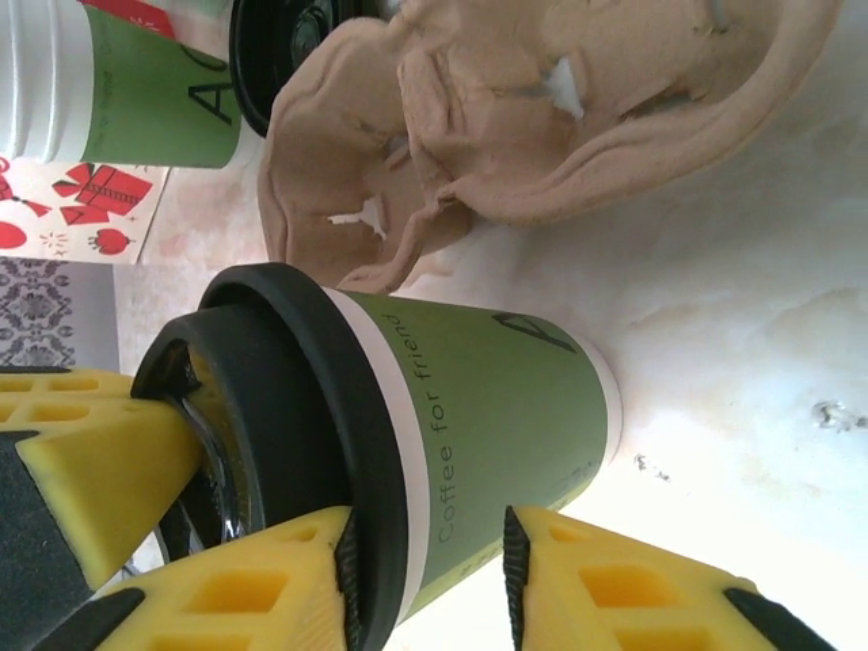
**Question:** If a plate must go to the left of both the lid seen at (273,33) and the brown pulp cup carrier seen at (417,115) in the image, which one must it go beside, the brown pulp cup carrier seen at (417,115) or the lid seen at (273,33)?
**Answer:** the lid

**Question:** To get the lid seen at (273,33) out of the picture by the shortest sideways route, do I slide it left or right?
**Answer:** left

